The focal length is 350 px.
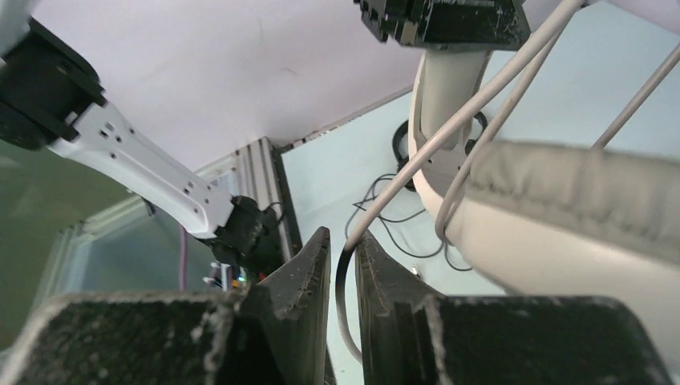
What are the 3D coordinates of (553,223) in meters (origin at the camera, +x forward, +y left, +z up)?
(0.088, -0.054, -0.008)

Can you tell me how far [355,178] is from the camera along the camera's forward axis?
62.1cm

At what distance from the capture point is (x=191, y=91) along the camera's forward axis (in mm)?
667

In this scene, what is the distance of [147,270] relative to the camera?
0.689 metres

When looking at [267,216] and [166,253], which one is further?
[166,253]

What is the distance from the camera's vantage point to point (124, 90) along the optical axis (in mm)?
632

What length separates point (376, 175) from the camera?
609mm

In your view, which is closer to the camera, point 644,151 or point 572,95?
point 644,151

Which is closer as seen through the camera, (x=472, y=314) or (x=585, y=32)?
(x=472, y=314)

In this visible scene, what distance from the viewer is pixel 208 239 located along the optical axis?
0.469m

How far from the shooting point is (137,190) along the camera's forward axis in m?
0.395

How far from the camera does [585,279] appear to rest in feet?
0.274

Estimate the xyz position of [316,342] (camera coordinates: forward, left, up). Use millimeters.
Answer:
(86, 7, -37)

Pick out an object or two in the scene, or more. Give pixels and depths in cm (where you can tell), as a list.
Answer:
- padded earcup (577,193): 8.5 cm
- pale cord (449,129)

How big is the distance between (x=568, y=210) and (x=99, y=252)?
3.006ft

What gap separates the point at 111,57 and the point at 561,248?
0.716m

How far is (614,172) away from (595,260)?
0.021 metres

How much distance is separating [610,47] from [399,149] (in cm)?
40.1
